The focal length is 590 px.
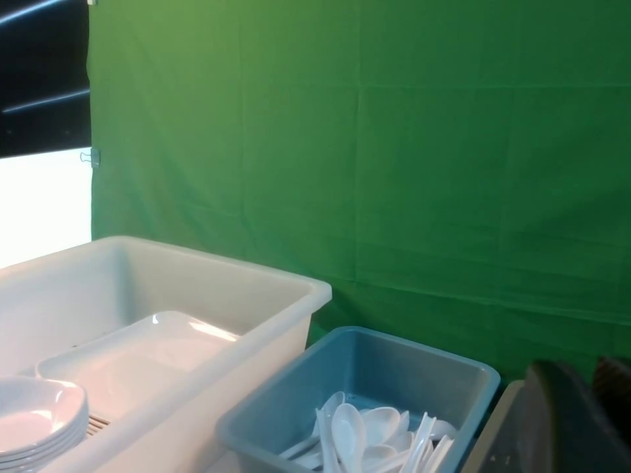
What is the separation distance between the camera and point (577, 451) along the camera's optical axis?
79 mm

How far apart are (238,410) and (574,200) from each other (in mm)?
429

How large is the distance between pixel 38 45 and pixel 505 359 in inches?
37.93

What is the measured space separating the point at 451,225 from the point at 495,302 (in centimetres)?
10.9

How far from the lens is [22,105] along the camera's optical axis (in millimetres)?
1118

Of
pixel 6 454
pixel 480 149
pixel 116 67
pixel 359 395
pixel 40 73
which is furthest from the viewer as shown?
pixel 40 73

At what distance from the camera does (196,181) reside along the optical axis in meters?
0.931

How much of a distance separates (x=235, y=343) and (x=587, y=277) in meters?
0.399

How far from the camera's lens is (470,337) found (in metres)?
0.745

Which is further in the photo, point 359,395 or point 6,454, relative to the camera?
point 359,395

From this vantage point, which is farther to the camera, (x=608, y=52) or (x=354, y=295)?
(x=354, y=295)

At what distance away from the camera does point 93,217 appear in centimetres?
107.3

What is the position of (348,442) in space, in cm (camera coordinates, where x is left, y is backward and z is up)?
(-3.7, -65.2, -22.7)

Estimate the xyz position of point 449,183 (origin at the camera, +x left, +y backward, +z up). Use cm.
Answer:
(-16.4, -71.8, 6.5)

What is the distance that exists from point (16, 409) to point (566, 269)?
0.603 metres

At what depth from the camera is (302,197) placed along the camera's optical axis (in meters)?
0.835

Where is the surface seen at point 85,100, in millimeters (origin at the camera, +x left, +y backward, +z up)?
(413, -1124, 244)

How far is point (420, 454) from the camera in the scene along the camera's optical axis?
2.112ft

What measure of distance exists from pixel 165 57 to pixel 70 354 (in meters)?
0.444

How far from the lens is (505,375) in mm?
731

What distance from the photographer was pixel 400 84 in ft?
2.383

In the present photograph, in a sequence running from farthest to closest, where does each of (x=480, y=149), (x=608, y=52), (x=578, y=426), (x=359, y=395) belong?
1. (x=359, y=395)
2. (x=480, y=149)
3. (x=608, y=52)
4. (x=578, y=426)
